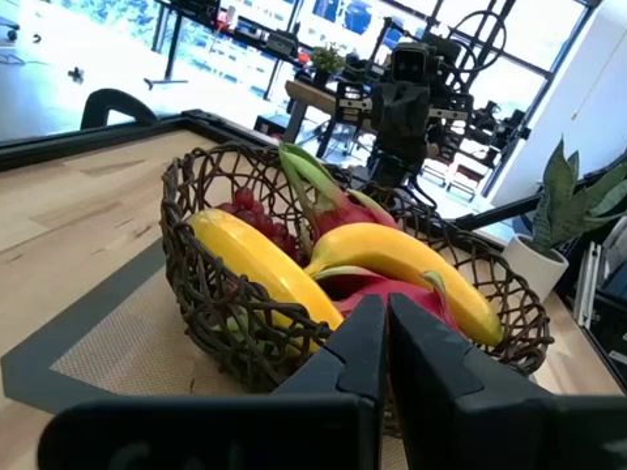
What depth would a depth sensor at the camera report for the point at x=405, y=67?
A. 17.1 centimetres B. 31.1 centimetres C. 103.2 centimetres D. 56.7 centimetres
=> D
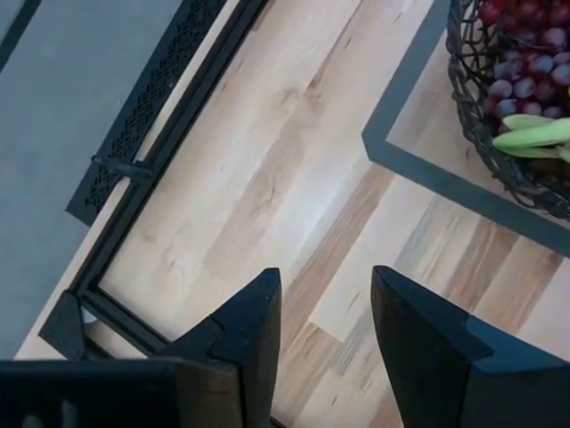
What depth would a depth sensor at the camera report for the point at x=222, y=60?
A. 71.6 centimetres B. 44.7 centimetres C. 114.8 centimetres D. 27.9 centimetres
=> B
